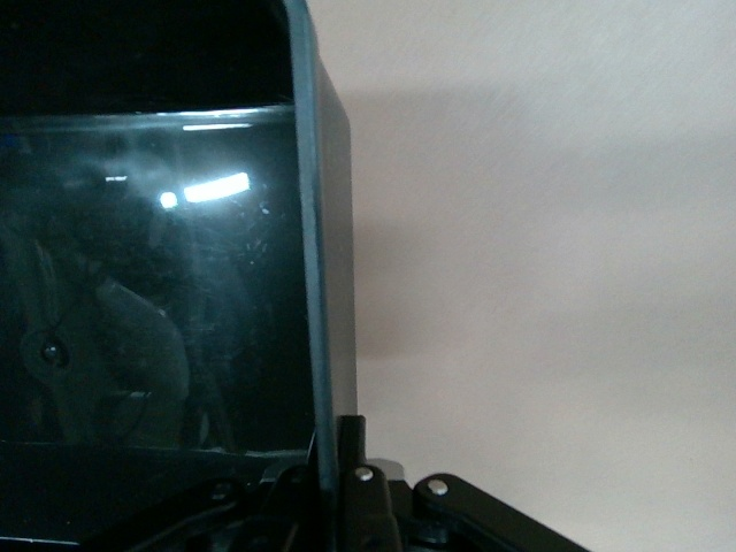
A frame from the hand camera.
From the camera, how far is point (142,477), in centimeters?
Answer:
20.1 cm
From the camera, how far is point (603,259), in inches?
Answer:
9.1 in
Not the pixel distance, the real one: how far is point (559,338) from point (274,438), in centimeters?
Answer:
16.0 cm
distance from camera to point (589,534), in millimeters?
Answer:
276 mm
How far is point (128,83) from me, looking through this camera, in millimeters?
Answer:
145 mm
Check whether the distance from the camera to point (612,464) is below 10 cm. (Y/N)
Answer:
N
